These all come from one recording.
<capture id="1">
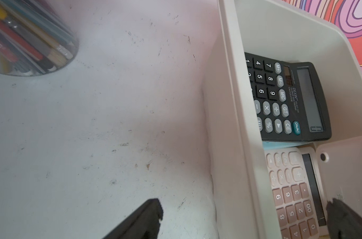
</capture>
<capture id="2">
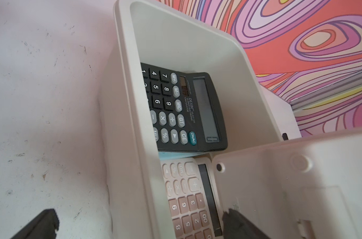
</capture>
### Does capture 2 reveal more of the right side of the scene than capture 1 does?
Yes.

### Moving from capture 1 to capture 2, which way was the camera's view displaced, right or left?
Right.

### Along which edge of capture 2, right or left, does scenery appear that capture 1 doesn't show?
Right.

